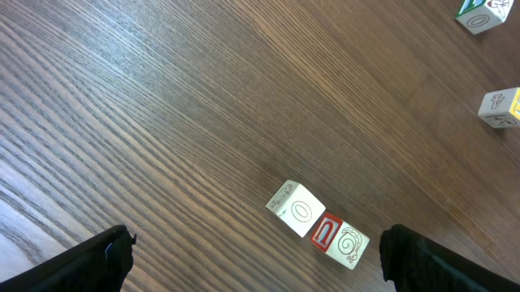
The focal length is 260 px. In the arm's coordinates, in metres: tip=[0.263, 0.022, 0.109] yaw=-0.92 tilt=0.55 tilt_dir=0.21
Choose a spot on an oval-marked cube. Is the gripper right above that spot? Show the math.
Oval-marked cube: pixel (483, 13)
Where the gripper would land: (221, 193)
Offset right in the picture: about 0.253 m
Offset up in the picture: about 0.176 m
Picture right, in the arm's axes = (cos(yaw), sin(yaw)) = (cos(-0.92), sin(-0.92)) = (0.606, -0.796)
Picture up, in the arm's axes = (-sin(yaw), cos(yaw)) = (0.796, 0.606)
Move = offset right * picture right + offset up * picture up = 0.253 * (0.606, -0.796) + 0.176 * (0.796, 0.606) = (0.293, -0.095) m
Goal = tip + move = (0.263, 0.022) + (0.293, -0.095) = (0.556, -0.073) m
Distance to move = sqrt(0.293^2 + (-0.095)^2) = 0.308 m
Lined up (within 0.02 m)? 0.308 >= 0.02, so no
